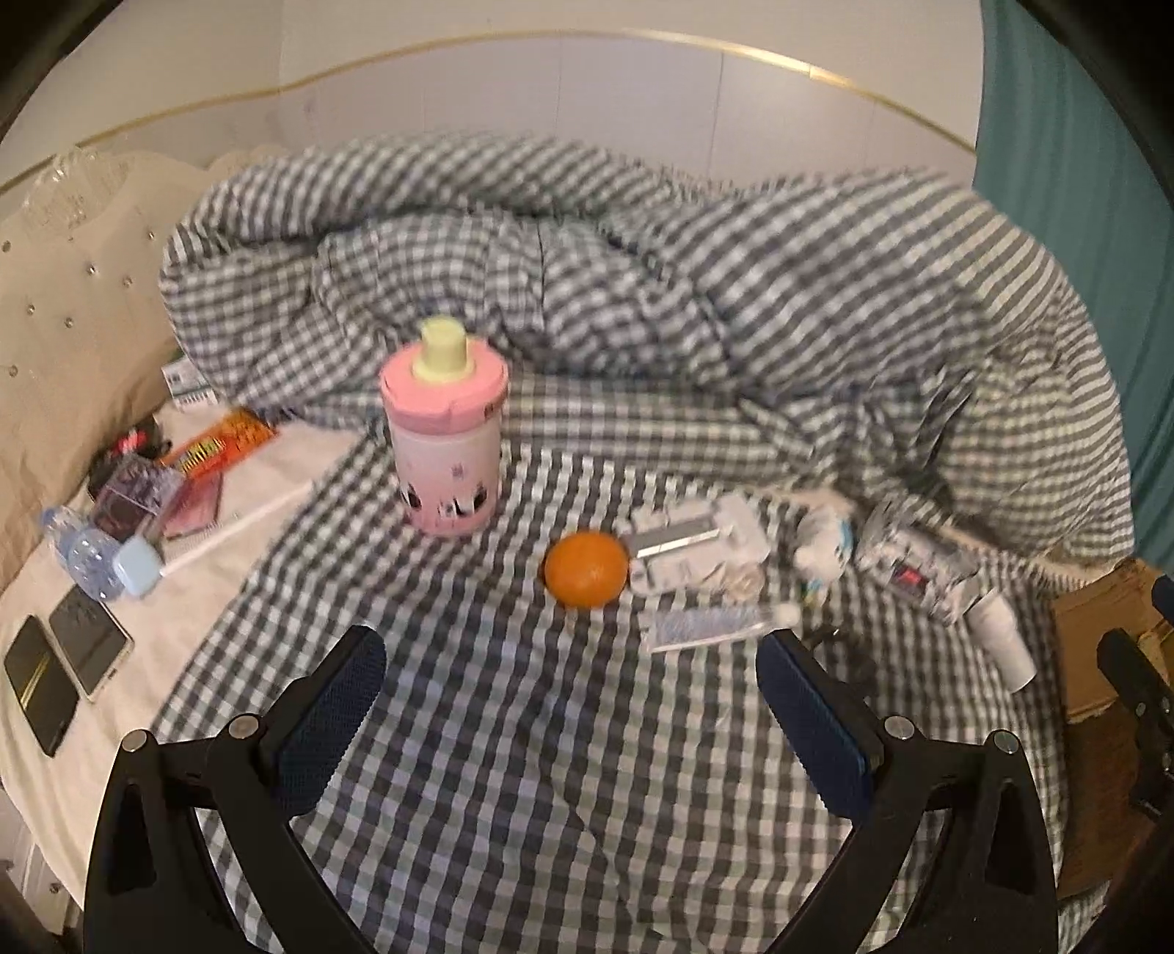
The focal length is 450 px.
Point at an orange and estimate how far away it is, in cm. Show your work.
Position in the image: (585, 571)
Opposite edges: (543, 567), (627, 571)
Apparent size = sqrt((627 - 543)^2 + (571 - 567)^2) = 84 px
Physical size: about 5.5 cm
Depth = focal length * physical size / apparent size = 450 * 5.5 / 84 = 29.5 cm
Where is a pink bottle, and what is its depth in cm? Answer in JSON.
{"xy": [442, 385], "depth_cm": 26.1}
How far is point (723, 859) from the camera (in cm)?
18.1
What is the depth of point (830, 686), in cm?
7.8
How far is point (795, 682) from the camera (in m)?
0.09
